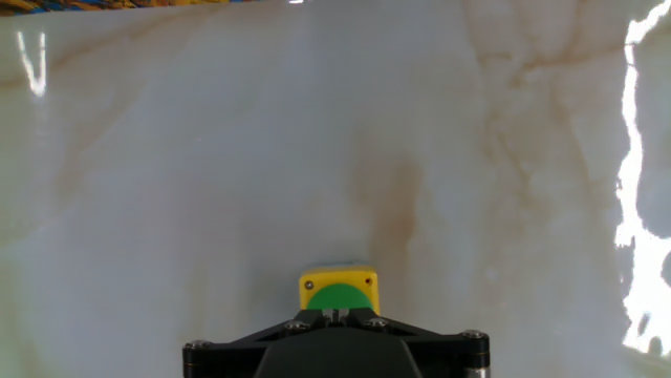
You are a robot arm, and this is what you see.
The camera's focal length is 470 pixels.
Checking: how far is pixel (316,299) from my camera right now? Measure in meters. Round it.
0.40 m

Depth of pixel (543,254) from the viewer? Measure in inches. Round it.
19 in

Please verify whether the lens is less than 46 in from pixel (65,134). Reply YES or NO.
YES

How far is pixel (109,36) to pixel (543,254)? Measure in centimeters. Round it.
49 cm

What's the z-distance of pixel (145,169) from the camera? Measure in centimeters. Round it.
47 cm

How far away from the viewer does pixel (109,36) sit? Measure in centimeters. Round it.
47 cm

